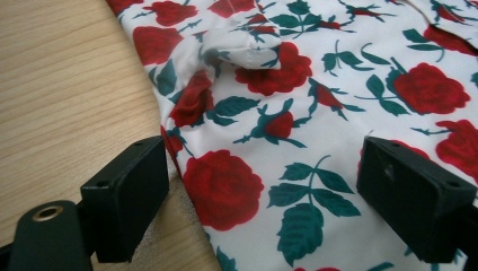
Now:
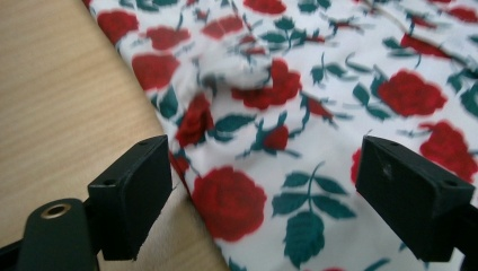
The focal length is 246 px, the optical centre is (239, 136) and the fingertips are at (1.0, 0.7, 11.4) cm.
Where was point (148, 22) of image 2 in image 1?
out of view
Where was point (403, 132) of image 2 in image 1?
[418, 130]
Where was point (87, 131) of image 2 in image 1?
[81, 104]
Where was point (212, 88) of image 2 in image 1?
[215, 68]
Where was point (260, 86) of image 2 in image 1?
[267, 66]
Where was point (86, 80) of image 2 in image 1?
[85, 52]
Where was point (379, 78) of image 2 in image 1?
[396, 71]
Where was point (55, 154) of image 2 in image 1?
[46, 124]
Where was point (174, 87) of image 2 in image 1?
[173, 62]
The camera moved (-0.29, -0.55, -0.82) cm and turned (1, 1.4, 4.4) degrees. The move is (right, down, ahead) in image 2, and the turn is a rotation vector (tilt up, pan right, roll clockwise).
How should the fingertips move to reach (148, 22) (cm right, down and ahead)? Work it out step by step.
In image 1: out of view, so can't triangulate
Estimated depth: about 16.5 cm
Right of the camera = (x - centre x) * depth / focal length = (148 - 239) * 16.5 / 246 = -6.1 cm
Down from the camera = (y - centre y) * depth / focal length = (22 - 136) * 16.5 / 246 = -7.6 cm
From the fingertips = (right, down, depth) - fingertips = (-6.1, -7.6, 16.5) - (1.0, 0.7, 11.4) = (-7.1, -8.3, 5.1) cm
Between the fingers? no
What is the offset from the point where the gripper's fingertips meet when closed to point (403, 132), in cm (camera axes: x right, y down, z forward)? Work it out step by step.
In image 1: (418, 130)
Lens distortion: small
Corrected for the turn = (418, 130) rotated by (-1, -1.4, -4.4) degrees = (408, 121)
Parallax in y = 121 - 132 = -11 px
Pixels from centre = 121 - 136 = -15 px
Depth = (focal length * move down - pixels from centre * move ahead) / parallax = (246 * (-0.55) - (-15) * (-0.82)) / (-11) = (-135.3 - 12.3) / (-11) = -147.6 / (-11) = 13.4 cm
Right of the camera = (x - centre x) * depth / focal length = (403 - 239) * 13.4 / 246 = 8.9 cm
Down from the camera = (y - centre y) * depth / focal length = (132 - 136) * 13.4 / 246 = -0.2 cm
From the fingertips = (right, down, depth) - fingertips = (8.9, -0.2, 13.4) - (1.0, 0.7, 11.4) = (7.9, -0.9, 2.0) cm
Between the fingers? no
